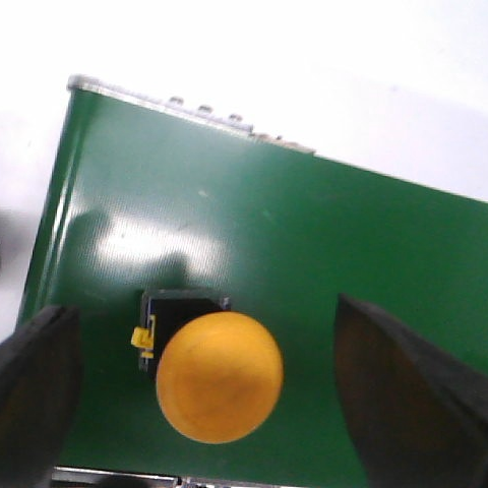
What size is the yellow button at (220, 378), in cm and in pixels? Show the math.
Actual size ≈ 3.6 cm
Edge pixels: (220, 312), (220, 442)
Size in pixels = 442 - 312 = 130 px
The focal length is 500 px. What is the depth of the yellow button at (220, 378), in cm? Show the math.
Depth = focal length * actual size / size in pixels = 500 * 3.6 / 130 = 13.8 cm
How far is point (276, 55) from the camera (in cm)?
29.8
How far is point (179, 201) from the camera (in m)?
0.217
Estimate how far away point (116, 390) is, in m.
0.211
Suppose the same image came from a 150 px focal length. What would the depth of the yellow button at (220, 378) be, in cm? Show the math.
Depth = focal length * actual size / size in pixels = 150 * 3.6 / 130 = 4.2 cm
